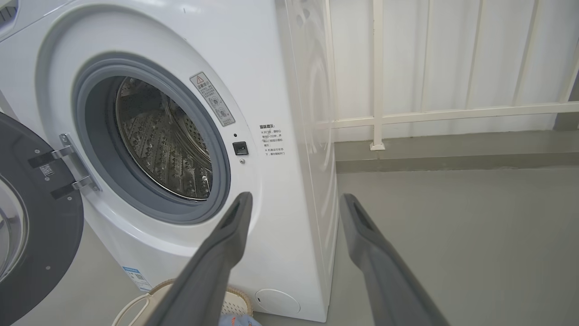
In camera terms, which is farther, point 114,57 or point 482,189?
point 482,189

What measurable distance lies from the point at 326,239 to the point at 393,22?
85.4 cm

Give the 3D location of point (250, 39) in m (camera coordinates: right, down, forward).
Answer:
(-0.044, -0.140, 0.247)

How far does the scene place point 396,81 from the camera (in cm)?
93.5

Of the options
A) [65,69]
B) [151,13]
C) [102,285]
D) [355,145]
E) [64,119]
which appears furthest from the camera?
[355,145]

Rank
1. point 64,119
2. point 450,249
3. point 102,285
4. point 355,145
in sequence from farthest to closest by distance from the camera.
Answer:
point 355,145
point 102,285
point 450,249
point 64,119

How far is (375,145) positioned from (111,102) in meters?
0.999

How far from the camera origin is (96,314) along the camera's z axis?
2.030 feet

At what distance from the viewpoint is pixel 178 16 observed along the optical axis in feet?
0.835

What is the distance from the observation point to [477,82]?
0.862 meters

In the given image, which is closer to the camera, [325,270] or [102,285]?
[325,270]

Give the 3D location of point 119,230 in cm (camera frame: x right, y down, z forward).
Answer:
(-40.3, 15.8, 51.3)

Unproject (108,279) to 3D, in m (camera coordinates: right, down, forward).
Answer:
(-0.605, 0.387, 0.712)

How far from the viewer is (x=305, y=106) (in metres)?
0.323

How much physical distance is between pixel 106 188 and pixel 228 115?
37.8 cm

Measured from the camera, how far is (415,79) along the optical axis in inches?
35.91

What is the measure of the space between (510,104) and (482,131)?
0.161m

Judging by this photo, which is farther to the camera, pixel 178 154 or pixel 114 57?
pixel 178 154

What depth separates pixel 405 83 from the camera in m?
0.930

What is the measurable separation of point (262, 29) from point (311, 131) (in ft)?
0.565

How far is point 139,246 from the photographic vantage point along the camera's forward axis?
526 millimetres

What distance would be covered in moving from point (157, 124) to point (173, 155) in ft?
0.353

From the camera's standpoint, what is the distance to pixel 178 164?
2.242 ft
